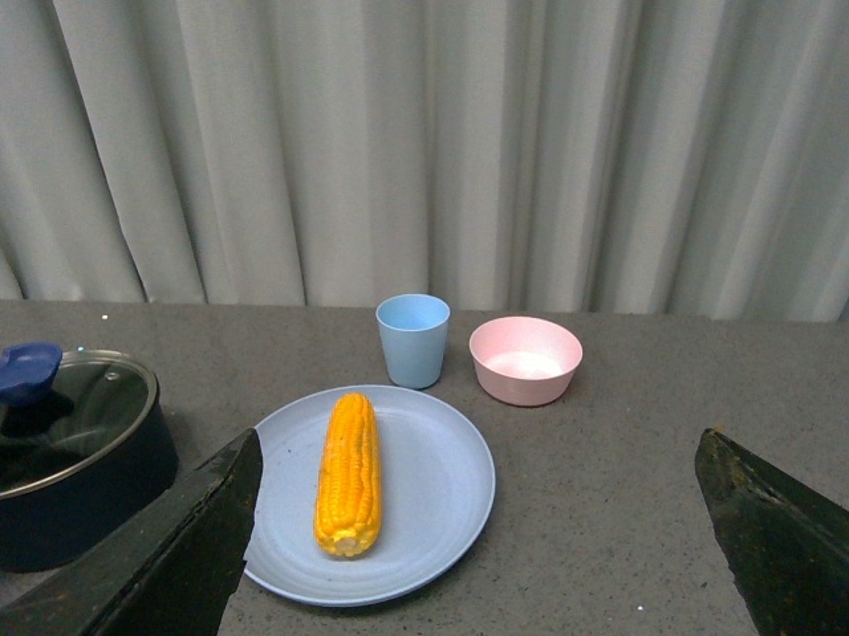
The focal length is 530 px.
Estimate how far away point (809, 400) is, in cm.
55.3
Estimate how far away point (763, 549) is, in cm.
8.2
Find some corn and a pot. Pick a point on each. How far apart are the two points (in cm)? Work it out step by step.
Corn: at (348, 469), depth ≈ 40.6 cm
Pot: at (80, 484), depth ≈ 36.8 cm
Offset across the image ≈ 18.3 cm
Depth offset = 40.6 - 36.8 = 3.8 cm
Straight-line distance = √(offset across the image² + depth offset²) = √(18.3² + 3.8²) = 18.7 cm
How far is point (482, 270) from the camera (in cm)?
71.4
